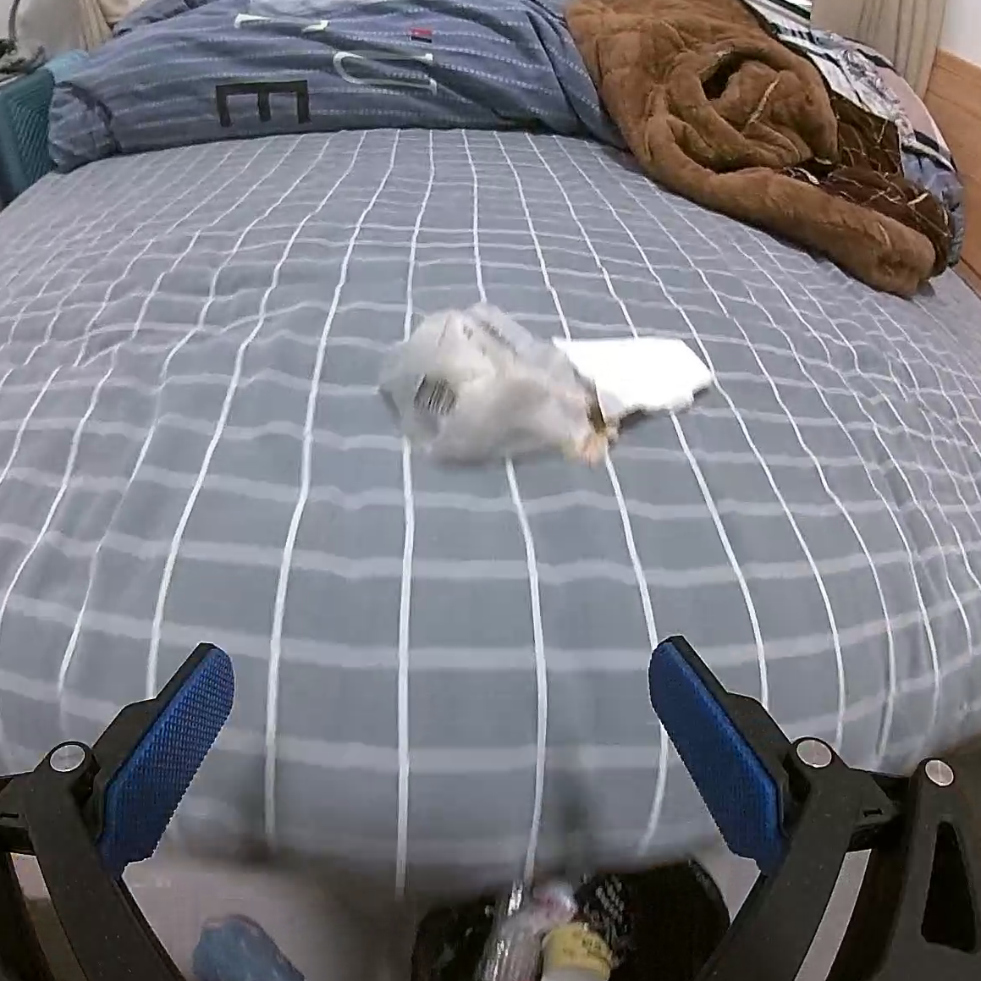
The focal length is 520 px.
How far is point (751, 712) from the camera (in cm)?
7.6
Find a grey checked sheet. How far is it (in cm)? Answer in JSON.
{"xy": [116, 443], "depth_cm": 23.8}
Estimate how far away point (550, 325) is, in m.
0.313
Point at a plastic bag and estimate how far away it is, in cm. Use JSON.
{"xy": [474, 389], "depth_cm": 23.2}
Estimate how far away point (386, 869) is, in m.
0.158
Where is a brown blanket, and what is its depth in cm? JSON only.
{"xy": [719, 111], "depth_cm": 50.8}
